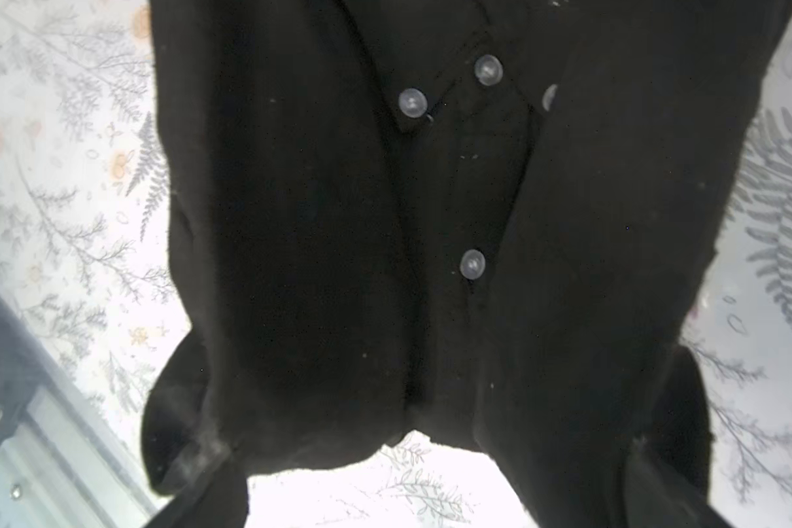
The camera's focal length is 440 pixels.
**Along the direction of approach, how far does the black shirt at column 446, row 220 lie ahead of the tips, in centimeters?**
about 9.9 cm

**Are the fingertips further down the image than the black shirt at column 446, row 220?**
yes

